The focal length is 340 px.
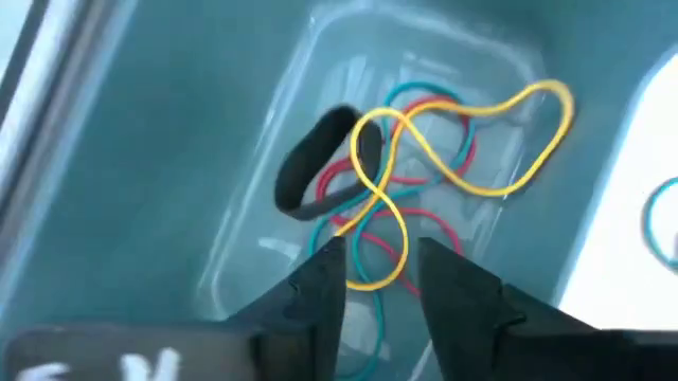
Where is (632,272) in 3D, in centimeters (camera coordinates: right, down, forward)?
(11.9, 3.2, 13.8)

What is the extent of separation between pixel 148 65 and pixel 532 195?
0.140m

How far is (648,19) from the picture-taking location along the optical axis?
10.1 centimetres

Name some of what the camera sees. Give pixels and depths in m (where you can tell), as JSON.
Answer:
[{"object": "yellow rubber band", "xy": [466, 139]}, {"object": "bin floor", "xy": [260, 254], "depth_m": 0.157}, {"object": "black ring", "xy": [313, 163]}]

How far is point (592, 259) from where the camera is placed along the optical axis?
141mm

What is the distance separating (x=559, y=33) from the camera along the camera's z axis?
0.131 m

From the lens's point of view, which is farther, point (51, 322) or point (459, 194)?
point (459, 194)

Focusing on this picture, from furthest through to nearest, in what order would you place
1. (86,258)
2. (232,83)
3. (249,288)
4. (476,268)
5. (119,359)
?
(249,288), (232,83), (86,258), (476,268), (119,359)

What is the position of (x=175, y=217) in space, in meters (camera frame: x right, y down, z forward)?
(-0.064, 0.009, 0.130)

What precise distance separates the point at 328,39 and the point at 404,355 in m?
0.145

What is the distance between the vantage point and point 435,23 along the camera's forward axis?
0.154m

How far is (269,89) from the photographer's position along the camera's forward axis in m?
0.155

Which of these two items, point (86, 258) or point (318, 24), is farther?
point (318, 24)

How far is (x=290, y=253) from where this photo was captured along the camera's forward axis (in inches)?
6.13

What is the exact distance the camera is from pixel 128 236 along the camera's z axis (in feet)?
0.372

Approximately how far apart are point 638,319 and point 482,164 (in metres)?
0.087

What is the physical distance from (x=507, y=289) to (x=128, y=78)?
110 mm

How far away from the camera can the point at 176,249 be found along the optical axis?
0.135 m
